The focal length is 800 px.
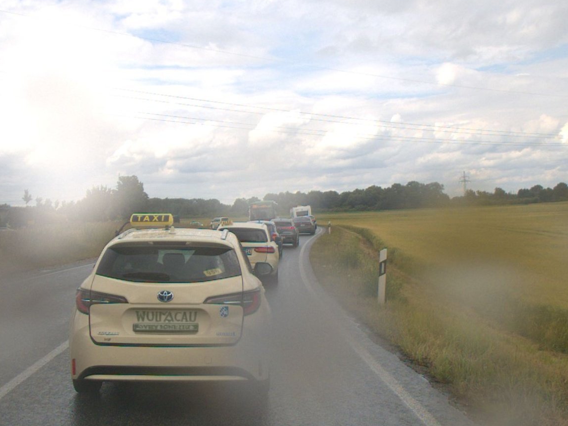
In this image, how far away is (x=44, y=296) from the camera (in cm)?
1597

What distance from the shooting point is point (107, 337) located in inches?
238

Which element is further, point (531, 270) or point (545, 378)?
point (531, 270)

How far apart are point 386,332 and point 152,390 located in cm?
498

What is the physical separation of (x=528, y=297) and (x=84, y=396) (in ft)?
47.2

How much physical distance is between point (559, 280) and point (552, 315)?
818cm

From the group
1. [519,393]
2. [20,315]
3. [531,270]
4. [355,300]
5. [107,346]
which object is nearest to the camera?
[107,346]

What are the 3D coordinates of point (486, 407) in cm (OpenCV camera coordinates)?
(171, 157, 692)

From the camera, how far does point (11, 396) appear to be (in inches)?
271

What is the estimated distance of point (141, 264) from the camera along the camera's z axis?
6729 millimetres

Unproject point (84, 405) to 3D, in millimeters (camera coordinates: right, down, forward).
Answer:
(-1528, 1408, 6024)

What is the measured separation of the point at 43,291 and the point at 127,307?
1174 cm

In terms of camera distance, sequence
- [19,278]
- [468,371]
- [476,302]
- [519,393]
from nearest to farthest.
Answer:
[519,393]
[468,371]
[19,278]
[476,302]

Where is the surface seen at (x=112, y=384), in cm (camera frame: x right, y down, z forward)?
(-130, 124, 602)

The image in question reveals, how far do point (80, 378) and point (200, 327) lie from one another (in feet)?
3.58

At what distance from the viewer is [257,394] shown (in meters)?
6.31

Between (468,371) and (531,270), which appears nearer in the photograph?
(468,371)

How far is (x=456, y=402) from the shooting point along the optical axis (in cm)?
707

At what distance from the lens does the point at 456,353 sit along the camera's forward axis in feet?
28.2

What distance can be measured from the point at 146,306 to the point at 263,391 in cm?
114

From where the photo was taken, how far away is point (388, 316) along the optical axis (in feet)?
39.0

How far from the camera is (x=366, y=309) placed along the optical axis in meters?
13.7

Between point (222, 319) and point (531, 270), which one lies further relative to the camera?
point (531, 270)
